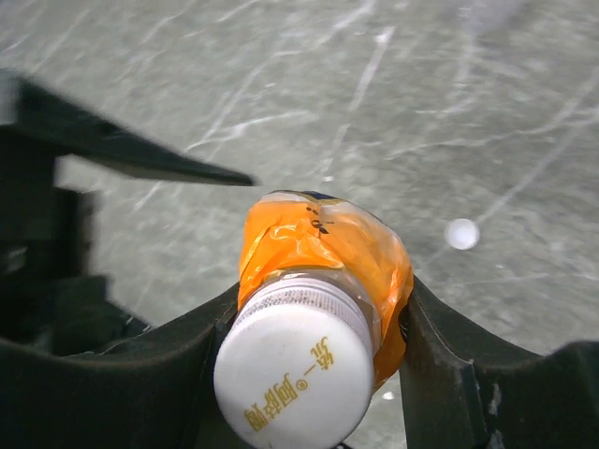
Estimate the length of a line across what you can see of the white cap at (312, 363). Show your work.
Actual size ~ 3.1 cm
Edges: (215, 363), (372, 363)
Size in pixels = 372 - 215 = 157 px
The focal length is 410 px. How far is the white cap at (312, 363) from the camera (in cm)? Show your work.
Depth = focal length * actual size / size in pixels = 410 * 3.1 / 157 = 8.1 cm
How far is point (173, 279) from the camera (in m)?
0.49
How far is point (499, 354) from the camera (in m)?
0.07
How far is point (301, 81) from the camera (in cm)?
45.5
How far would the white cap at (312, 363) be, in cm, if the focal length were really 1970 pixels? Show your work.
Depth = focal length * actual size / size in pixels = 1970 * 3.1 / 157 = 38.9 cm
